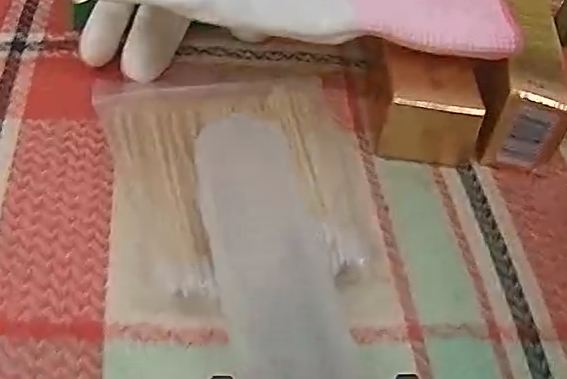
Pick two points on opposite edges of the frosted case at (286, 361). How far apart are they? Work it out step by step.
True span ~ 2.8 cm
Opposite edges: (238, 374), (353, 344)
Span in the image = sqrt((353 - 238)**2 + (374 - 344)**2) = 119 px
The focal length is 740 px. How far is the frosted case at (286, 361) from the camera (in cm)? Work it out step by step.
Distance = focal length * true span / span in the image = 740 * 2.8 / 119 = 17.4 cm
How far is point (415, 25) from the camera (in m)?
0.232
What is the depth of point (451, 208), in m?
0.230
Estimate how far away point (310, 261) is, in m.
0.195
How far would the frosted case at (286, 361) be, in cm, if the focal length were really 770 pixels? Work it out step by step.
Distance = focal length * true span / span in the image = 770 * 2.8 / 119 = 18.1 cm
